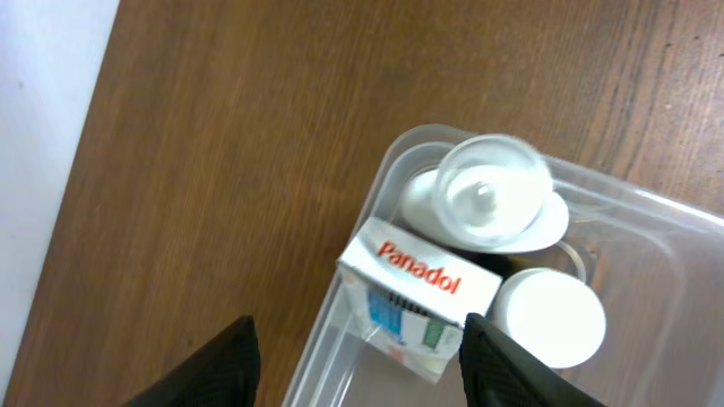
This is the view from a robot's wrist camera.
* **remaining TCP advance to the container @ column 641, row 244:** 0.107 meters.
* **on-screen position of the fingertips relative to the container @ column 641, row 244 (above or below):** Below.
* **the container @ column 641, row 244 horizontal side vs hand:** Right.
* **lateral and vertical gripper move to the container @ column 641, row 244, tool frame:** Right 0.161 meters / down 0.040 meters.
